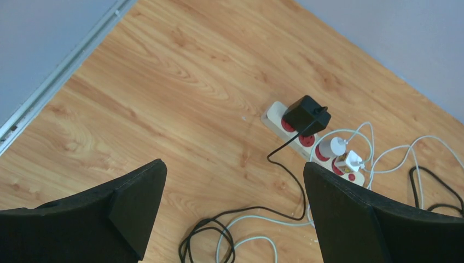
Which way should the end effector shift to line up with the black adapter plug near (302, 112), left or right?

Right

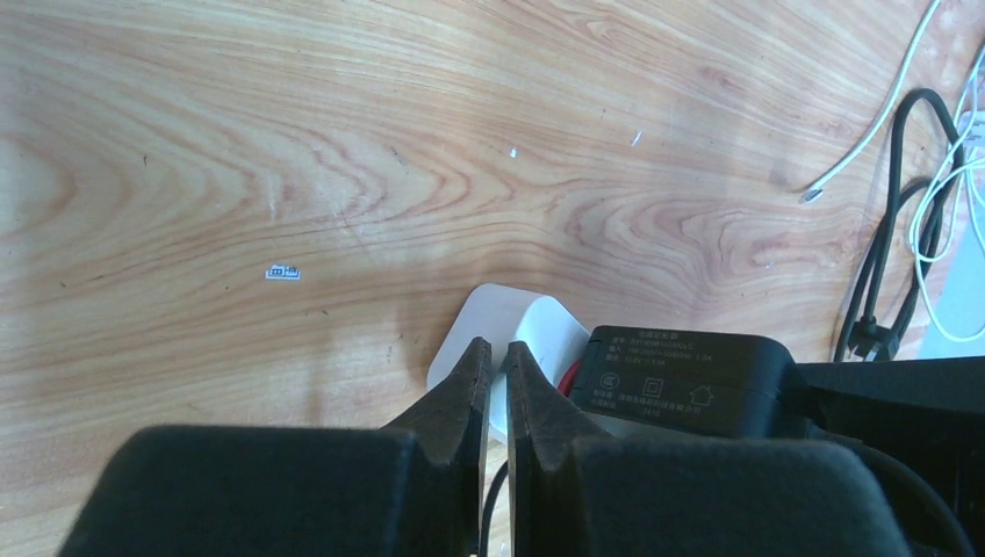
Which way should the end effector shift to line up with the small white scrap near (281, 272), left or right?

Left

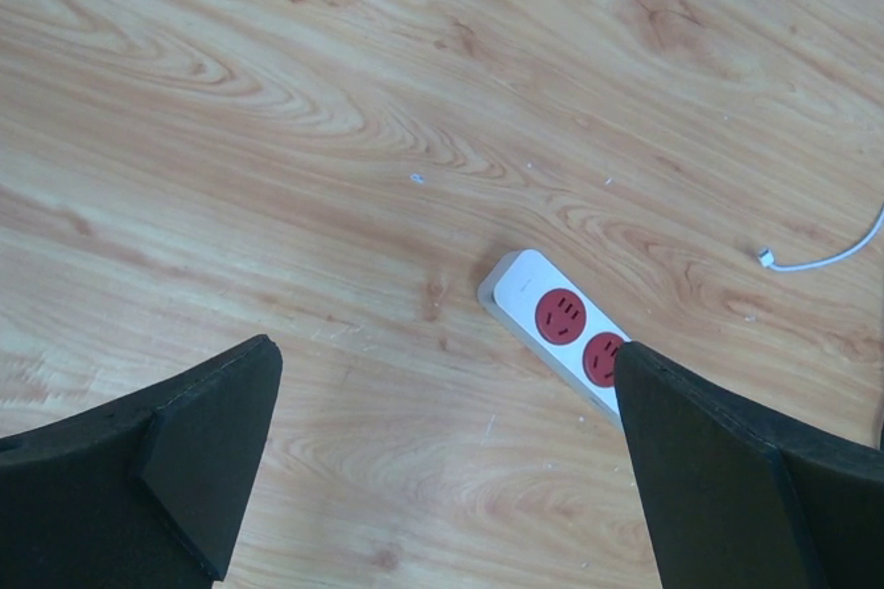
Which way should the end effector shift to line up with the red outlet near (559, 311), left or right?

Right

